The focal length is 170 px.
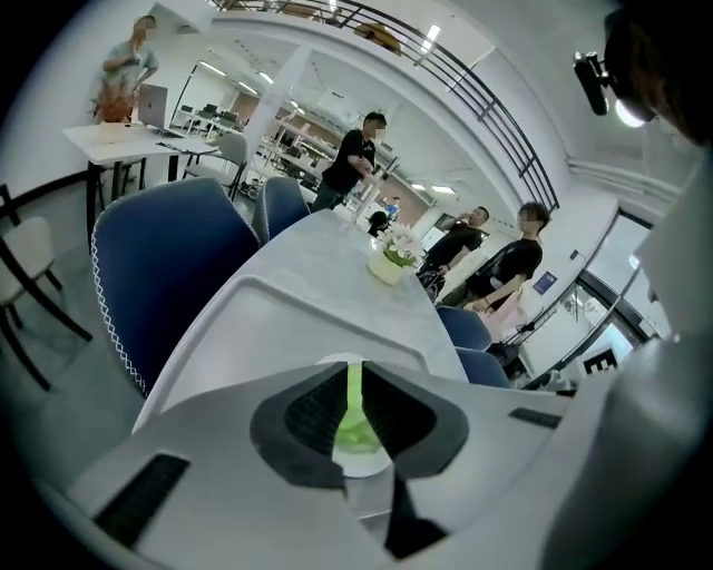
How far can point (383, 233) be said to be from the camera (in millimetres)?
579

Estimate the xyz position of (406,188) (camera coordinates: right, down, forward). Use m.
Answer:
(1.687, -3.123, 5.110)

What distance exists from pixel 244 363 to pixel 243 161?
1797mm

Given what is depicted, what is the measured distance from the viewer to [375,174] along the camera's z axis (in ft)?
7.563

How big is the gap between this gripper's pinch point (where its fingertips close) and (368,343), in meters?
0.200

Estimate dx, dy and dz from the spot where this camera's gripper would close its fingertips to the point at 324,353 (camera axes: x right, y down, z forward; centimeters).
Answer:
(-5.3, 5.2, 12.3)

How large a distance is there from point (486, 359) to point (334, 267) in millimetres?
602

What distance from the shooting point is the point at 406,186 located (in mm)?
5065

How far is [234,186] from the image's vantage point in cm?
118.8

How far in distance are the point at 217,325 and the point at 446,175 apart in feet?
16.594

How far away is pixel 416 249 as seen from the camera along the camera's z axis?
0.515m

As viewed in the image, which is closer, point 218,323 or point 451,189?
point 218,323

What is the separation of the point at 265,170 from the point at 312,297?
334.2 cm

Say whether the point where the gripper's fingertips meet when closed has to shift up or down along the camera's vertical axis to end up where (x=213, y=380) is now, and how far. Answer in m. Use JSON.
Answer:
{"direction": "down", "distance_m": 0.047}

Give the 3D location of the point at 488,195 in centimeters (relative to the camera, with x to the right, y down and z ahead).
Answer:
(277.5, -180.9, 275.9)

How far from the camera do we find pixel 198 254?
0.263m

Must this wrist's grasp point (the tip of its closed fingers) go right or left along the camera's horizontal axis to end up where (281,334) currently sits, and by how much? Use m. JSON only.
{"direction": "left", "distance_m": 0.110}

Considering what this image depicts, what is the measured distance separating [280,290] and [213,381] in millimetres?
156

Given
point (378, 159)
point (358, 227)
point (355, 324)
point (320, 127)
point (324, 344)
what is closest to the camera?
point (324, 344)

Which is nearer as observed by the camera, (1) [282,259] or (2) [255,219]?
(1) [282,259]

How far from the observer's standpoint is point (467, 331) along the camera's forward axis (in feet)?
2.537

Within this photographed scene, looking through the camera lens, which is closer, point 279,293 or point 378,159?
point 279,293

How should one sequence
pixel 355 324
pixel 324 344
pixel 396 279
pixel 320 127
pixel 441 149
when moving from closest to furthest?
pixel 324 344 → pixel 355 324 → pixel 396 279 → pixel 441 149 → pixel 320 127

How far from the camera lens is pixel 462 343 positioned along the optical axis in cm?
73.2

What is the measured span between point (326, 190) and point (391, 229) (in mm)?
1402

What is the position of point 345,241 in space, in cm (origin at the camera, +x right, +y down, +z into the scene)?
(-4.0, -16.8, 68.0)

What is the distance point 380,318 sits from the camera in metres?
0.402
